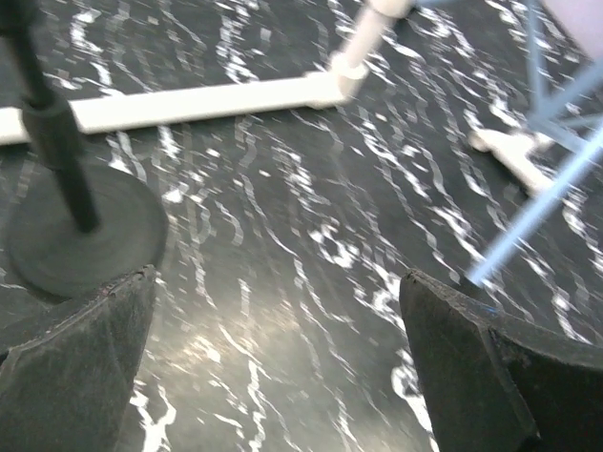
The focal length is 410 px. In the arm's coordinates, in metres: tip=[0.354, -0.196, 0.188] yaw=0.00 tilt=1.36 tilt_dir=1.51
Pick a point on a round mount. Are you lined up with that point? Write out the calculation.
Round mount: at (66, 260)
Going straight down, the gripper lands at: (215, 357)
Gap right in the image ~ -0.109 m
Gap up in the image ~ 0.058 m
Image right, in the arm's axes = (cos(yaw), sin(yaw)) = (cos(0.00), sin(0.00)) = (1.000, 0.000)
Image up, in the arm's axes = (-sin(yaw), cos(yaw)) = (0.000, 1.000)
Move = gap right * image right + gap up * image up = -0.109 * (1.000, 0.000) + 0.058 * (0.000, 1.000) = (-0.109, 0.058) m
Goal = tip + move = (0.354, -0.196) + (-0.109, 0.058) = (0.245, -0.138) m
Length of the move = sqrt((-0.109)**2 + 0.058**2) = 0.123 m
Lined up (within 0.02 m)? 0.123 >= 0.02, so no
